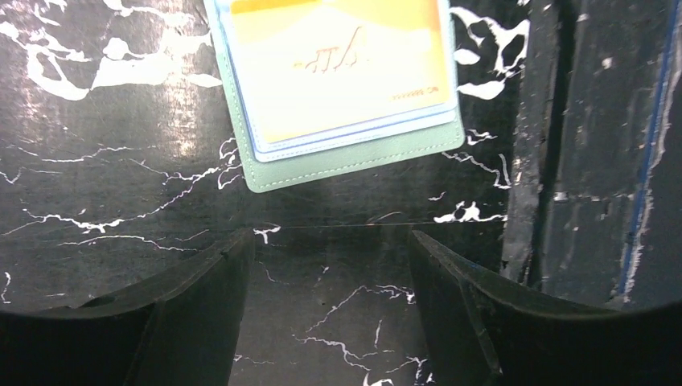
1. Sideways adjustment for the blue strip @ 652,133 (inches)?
Estimate: 7.6 in to the right.
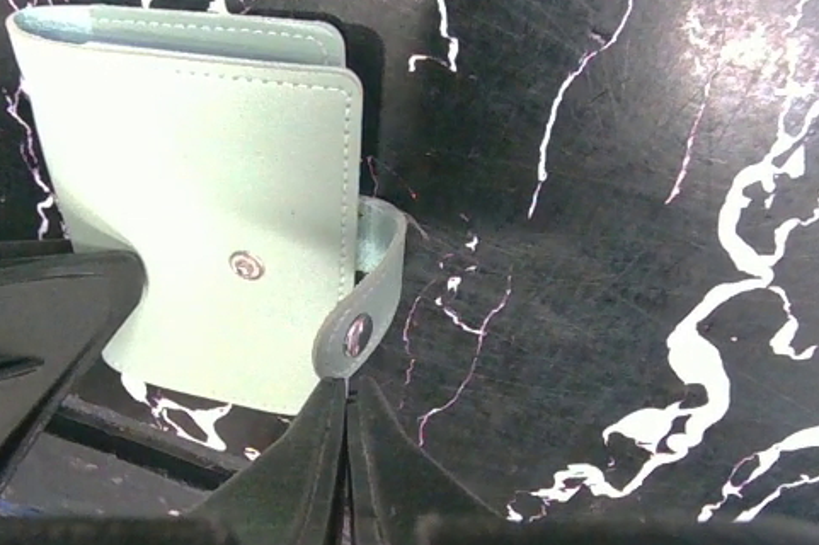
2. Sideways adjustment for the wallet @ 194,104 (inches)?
Estimate: 1.2 in to the left.
